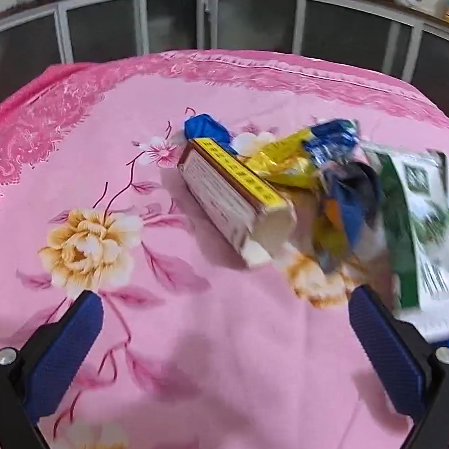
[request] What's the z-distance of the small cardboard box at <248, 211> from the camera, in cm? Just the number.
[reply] 20.5
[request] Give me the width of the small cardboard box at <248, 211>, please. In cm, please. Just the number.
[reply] 4.9
